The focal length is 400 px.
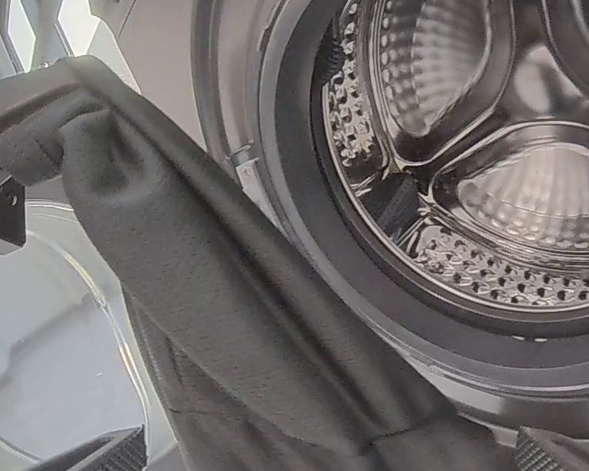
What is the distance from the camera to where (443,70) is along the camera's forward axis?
476 mm

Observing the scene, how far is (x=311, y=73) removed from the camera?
302mm

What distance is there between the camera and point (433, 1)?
1.451 ft

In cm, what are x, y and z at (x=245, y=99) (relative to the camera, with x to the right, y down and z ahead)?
(-4.1, -11.1, 31.4)

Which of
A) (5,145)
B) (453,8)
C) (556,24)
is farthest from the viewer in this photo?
(453,8)

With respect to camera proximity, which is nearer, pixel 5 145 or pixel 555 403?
pixel 5 145

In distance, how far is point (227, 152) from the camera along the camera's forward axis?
14.43 inches

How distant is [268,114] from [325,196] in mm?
101

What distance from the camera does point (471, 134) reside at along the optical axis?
485 millimetres

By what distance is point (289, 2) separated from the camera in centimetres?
22.5

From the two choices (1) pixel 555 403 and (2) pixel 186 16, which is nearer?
(1) pixel 555 403

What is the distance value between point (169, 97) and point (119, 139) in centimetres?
28.7

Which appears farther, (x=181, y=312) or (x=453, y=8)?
(x=453, y=8)

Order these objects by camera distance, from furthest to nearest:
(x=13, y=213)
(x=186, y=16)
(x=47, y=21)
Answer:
(x=47, y=21)
(x=186, y=16)
(x=13, y=213)

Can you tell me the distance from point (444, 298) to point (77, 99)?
0.326 metres

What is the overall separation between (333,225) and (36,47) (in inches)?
133.61

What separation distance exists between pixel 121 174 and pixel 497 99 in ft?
1.478

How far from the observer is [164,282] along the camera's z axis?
0.374ft

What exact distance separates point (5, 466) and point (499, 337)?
1.792ft

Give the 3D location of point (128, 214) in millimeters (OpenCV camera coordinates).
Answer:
(-47, -6, 109)

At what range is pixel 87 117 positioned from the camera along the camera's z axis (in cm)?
11.7

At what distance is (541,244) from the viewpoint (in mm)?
460

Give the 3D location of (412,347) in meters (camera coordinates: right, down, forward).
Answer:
(0.099, 0.095, 0.321)
